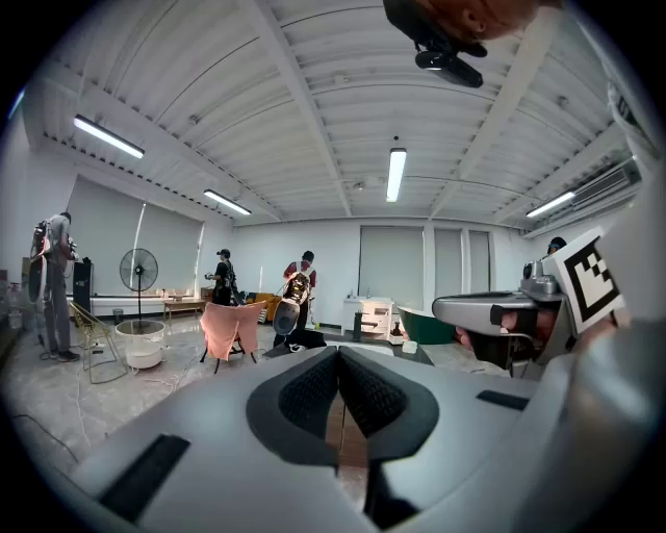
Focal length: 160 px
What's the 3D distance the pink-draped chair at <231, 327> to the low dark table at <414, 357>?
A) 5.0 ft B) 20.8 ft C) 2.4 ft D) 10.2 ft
A
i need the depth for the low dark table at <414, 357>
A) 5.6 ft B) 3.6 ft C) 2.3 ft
C
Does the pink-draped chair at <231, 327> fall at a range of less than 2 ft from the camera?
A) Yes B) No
B
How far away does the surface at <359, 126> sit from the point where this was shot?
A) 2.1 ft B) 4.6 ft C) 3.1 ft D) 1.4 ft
B
